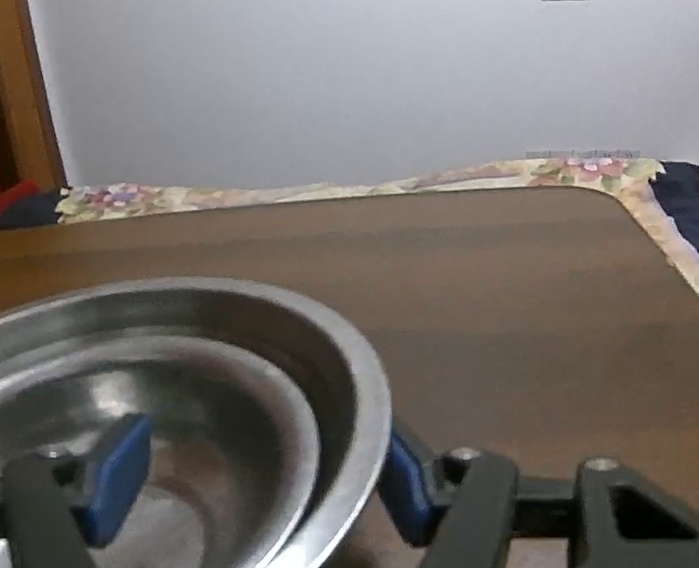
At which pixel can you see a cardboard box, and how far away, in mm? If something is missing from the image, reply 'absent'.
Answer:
absent
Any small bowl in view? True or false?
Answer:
true
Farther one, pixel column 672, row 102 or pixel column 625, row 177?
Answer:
pixel column 672, row 102
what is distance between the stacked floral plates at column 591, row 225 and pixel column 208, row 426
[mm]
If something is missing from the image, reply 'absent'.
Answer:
absent
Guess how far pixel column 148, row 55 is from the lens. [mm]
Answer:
1996
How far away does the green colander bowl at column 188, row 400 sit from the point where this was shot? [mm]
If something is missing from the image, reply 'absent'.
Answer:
absent
